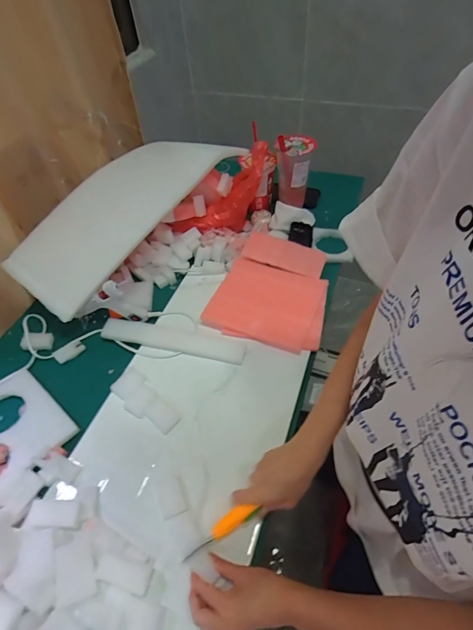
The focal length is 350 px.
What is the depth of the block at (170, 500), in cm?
48.9
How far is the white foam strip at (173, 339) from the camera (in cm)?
64.9
